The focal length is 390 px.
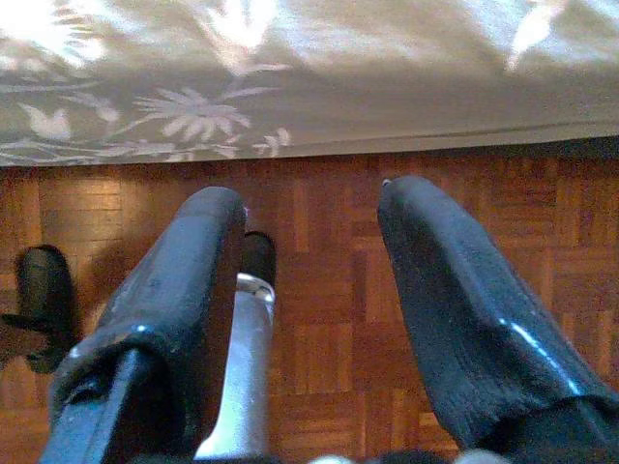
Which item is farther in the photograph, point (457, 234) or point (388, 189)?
point (388, 189)

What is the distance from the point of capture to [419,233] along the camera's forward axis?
0.253 feet

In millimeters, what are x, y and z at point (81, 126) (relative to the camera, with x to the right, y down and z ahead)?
(-200, -91, 345)

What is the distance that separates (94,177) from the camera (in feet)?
2.109

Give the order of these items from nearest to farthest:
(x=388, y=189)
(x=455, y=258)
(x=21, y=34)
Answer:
(x=455, y=258) → (x=388, y=189) → (x=21, y=34)

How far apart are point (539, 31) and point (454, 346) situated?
0.938 feet

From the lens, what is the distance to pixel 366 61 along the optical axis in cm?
27.0

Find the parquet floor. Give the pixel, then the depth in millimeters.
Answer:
(329,290), 693 millimeters

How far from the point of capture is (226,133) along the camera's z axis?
1.262ft

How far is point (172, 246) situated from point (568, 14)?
0.312 metres

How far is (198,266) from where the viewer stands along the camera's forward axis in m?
0.064

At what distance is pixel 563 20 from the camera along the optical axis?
0.847ft

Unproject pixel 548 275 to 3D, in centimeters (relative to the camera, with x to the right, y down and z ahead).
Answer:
(46.8, 9.3, 73.0)

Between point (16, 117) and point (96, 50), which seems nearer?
point (96, 50)

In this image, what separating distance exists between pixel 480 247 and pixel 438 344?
0.019 metres

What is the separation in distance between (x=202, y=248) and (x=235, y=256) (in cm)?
1.9

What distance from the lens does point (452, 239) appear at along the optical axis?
0.067m

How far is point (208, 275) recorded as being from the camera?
64 millimetres
